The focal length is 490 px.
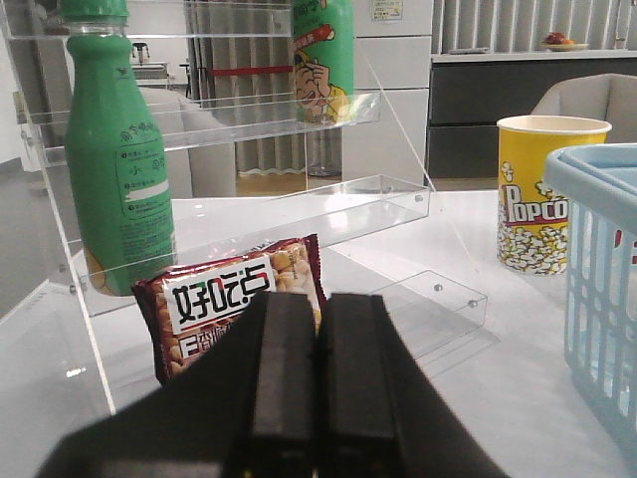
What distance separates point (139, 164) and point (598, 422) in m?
0.381

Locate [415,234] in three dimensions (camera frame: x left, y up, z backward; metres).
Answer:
(-0.145, -0.027, -0.737)

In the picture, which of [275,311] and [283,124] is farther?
[283,124]

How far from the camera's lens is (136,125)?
13.09 inches

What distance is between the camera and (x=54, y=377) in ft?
1.419

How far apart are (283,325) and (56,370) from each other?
1.410ft

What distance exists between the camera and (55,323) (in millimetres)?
520

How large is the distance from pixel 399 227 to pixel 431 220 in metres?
0.061

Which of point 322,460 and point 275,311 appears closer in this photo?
point 322,460

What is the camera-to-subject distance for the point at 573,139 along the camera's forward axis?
20.44 inches

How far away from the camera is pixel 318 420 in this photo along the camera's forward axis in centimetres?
7.4

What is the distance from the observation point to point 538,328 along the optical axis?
487 millimetres

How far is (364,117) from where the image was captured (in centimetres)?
53.1

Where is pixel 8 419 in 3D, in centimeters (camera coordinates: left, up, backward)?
(24.3, -15.9, -38.4)

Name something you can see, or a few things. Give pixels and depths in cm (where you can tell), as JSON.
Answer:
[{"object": "popcorn cup", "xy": [546, 194]}, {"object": "brown-and-white packet", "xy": [230, 293], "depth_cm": 34.4}, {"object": "green bottle", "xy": [114, 169], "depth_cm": 32.8}]

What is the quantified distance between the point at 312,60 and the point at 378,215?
170mm

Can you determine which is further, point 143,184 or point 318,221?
point 318,221

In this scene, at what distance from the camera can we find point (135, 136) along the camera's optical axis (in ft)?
1.087
